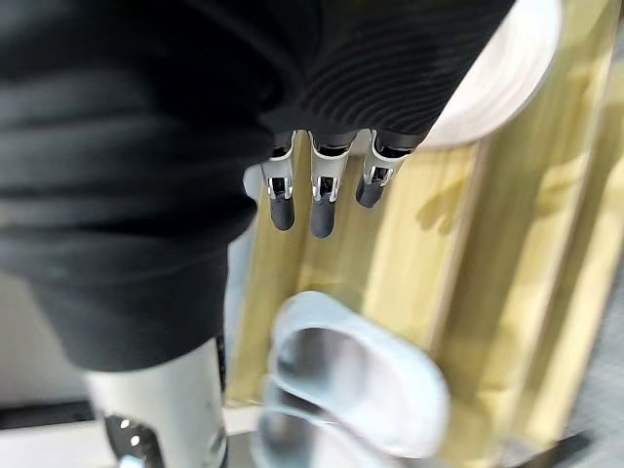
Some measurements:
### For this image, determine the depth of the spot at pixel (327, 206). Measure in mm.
About 155 mm.

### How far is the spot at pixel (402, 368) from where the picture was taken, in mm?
Around 223 mm.

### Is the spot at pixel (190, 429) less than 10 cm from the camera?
yes

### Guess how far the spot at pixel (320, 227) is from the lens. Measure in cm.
The camera is 16.8 cm from the spot at pixel (320, 227).

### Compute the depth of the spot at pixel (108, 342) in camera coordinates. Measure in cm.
5.1 cm, roughly.

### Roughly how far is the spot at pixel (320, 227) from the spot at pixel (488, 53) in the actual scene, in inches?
My estimate is 5.1 in.

